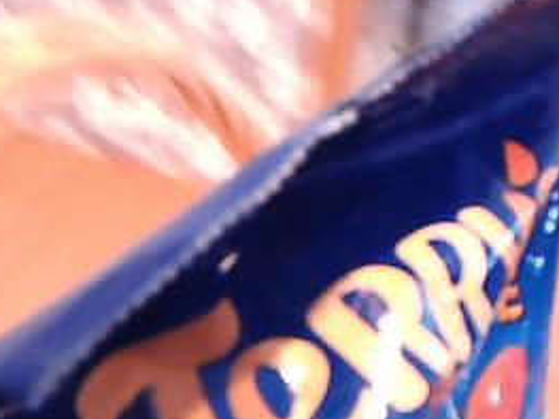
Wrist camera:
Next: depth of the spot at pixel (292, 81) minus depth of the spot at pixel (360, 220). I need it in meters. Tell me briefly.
Looks like 0.55 metres.
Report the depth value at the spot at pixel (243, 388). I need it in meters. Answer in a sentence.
The camera is 0.09 metres from the spot at pixel (243, 388).
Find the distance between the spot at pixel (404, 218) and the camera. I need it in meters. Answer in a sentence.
That's 0.10 metres.
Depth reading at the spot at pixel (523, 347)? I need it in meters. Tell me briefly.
Approximately 0.13 metres.
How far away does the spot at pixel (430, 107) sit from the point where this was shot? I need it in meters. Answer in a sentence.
It's about 0.11 metres away.
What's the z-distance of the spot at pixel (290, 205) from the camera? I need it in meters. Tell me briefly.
Roughly 0.10 metres.
